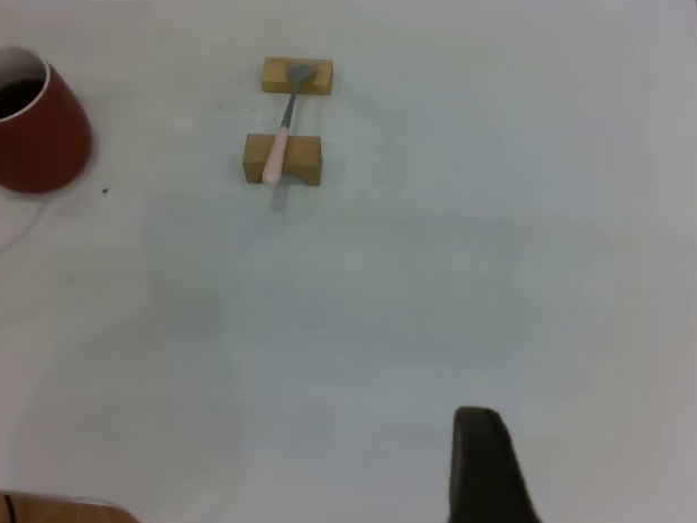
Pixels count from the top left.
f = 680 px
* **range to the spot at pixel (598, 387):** 48.3 cm
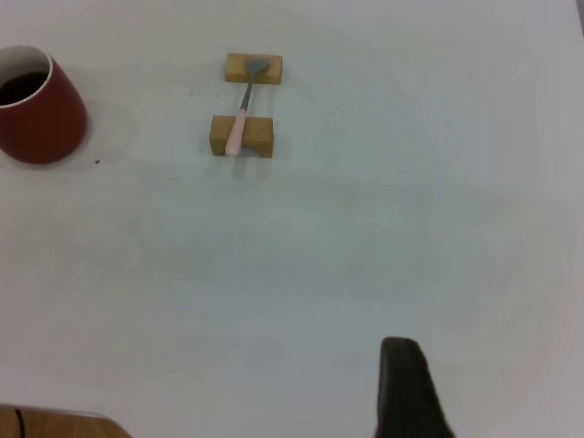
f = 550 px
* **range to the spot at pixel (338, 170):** 55.7 cm
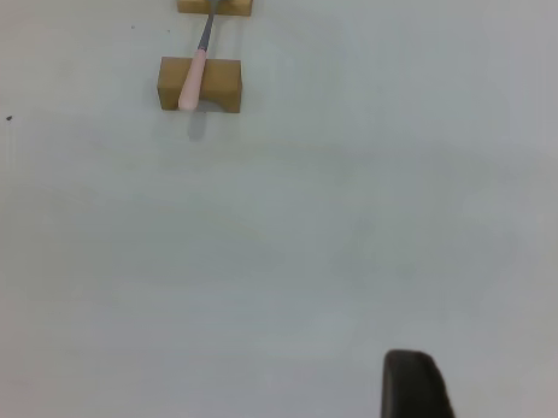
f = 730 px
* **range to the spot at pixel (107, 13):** 60.7 cm
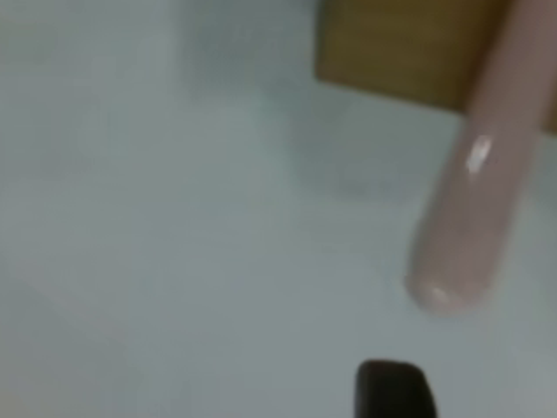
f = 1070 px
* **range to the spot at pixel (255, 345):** 24.5 cm
